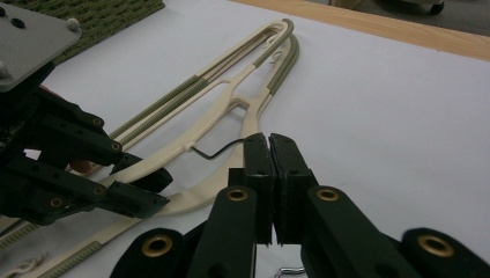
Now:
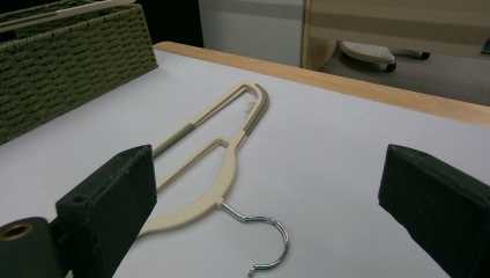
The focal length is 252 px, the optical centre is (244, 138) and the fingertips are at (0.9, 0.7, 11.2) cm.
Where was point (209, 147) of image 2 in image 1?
[225, 109]
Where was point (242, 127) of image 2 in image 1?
[265, 85]
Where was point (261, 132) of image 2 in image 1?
[289, 90]
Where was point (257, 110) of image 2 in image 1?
[284, 62]
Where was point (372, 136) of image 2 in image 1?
[435, 98]
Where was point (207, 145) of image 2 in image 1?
[222, 106]
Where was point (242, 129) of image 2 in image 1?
[265, 86]
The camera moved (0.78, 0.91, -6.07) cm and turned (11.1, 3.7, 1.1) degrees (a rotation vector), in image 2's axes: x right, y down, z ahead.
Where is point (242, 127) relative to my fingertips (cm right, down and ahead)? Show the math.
Match in image 1: (265, 85)
Lens distortion: small
Without the rotation = (265, 85) rotated by (-11.1, -3.7, -1.1) degrees = (248, 134)
Disparity in y = 134 - 127 = 7 px, too small to triangulate
Depth ≈ 33.8 cm
Right of the camera = (x - centre x) × depth / focal length = (242 - 244) × 33.8 / 252 = -0.3 cm
Down from the camera = (y - centre y) × depth / focal length = (127 - 138) × 33.8 / 252 = -1.5 cm
From the fingertips = (right, down, depth) - fingertips = (-0.3, -1.5, 33.8) - (0.9, 0.7, 11.2) = (-1.2, -2.2, 22.6) cm
Would the fingertips close on that exact spot? no
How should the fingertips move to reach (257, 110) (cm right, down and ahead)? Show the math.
Match in image 1: (284, 62)
Lens distortion: small
Without the rotation = (284, 62) rotated by (-11.1, -3.7, -1.1) degrees = (265, 113)
Disparity in x = 265 - 257 = 8 px, too small to triangulate
Depth ≈ 36.2 cm
Right of the camera = (x - centre x) × depth / focal length = (257 - 244) × 36.2 / 252 = 1.9 cm
Down from the camera = (y - centre y) × depth / focal length = (110 - 138) × 36.2 / 252 = -4.0 cm
From the fingertips = (right, down, depth) - fingertips = (1.9, -4.0, 36.2) - (0.9, 0.7, 11.2) = (1.0, -4.7, 25.0) cm
Would the fingertips close on that exact spot? no
